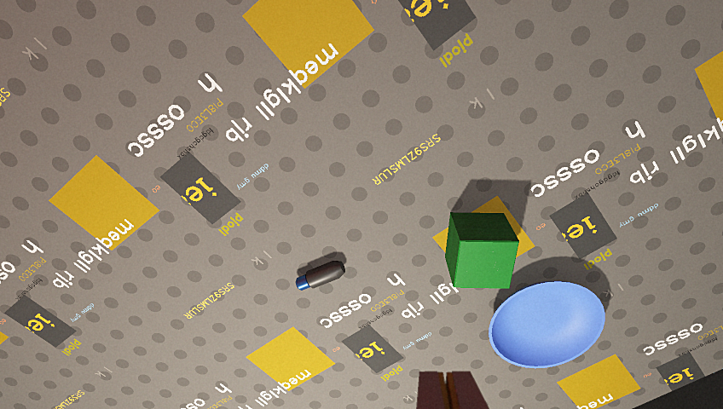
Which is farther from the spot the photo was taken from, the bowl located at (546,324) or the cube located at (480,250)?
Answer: bowl
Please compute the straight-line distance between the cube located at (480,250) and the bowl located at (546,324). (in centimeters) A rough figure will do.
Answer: 16
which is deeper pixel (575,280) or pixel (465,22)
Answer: pixel (575,280)
